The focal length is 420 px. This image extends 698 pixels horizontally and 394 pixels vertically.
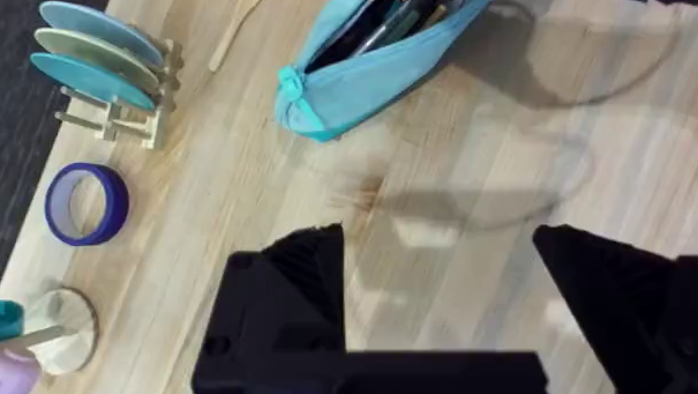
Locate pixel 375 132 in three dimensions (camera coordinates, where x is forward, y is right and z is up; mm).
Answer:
(431, 27, 66)

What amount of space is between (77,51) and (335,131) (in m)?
0.254

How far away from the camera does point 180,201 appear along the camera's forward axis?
0.478 meters

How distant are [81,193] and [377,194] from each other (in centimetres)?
36.6

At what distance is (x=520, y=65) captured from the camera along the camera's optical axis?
40.3cm

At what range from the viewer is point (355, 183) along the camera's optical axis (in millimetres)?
432

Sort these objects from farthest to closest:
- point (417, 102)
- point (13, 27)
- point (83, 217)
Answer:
point (13, 27) → point (83, 217) → point (417, 102)

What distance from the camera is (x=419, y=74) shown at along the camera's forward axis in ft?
1.252

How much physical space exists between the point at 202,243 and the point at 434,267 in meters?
0.255

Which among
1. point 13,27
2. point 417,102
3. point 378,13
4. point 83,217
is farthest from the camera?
point 13,27

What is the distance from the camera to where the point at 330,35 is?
0.360 metres

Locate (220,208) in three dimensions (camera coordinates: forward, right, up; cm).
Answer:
(46.6, -14.2, -1.3)

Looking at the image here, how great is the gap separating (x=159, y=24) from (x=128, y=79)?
0.362 feet

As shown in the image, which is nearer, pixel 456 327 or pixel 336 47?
pixel 336 47

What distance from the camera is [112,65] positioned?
41.1 centimetres

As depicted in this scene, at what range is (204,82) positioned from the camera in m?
0.482

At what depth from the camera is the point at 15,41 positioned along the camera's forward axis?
1705 millimetres

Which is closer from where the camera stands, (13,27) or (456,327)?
(456,327)

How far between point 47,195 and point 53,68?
0.159 m

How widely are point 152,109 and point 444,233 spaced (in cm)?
34.4

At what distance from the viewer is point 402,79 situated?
380 mm

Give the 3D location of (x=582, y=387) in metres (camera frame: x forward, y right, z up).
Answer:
(0.370, 0.206, -0.168)
